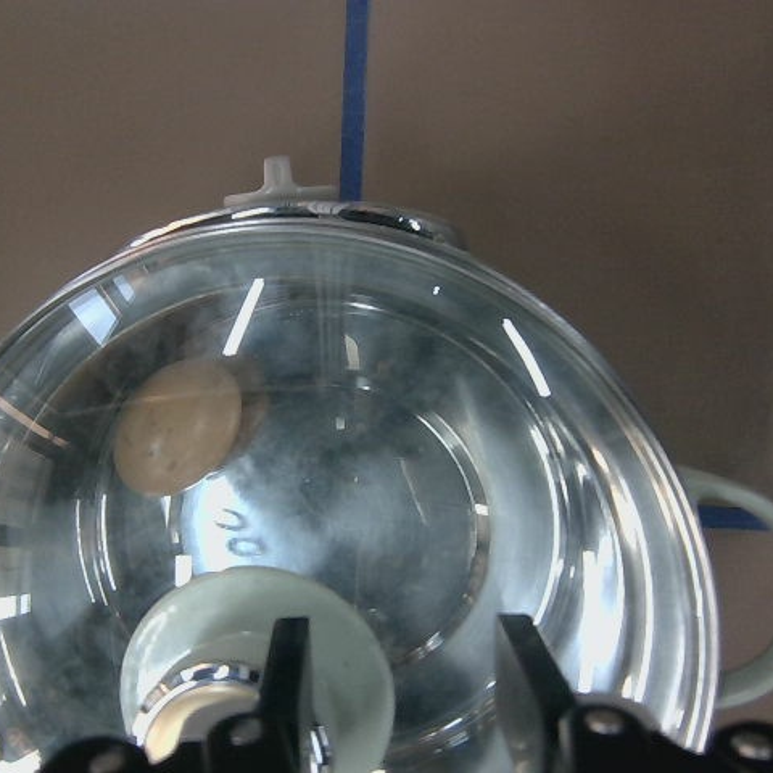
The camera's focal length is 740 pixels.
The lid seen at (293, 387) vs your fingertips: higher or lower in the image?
higher
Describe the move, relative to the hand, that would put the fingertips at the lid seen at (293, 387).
left 3.3 cm, up 4.6 cm, forward 13.9 cm
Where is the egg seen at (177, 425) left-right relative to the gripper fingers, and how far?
left 7.4 cm
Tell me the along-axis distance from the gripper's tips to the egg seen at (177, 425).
11.9 cm
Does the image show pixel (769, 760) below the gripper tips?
yes
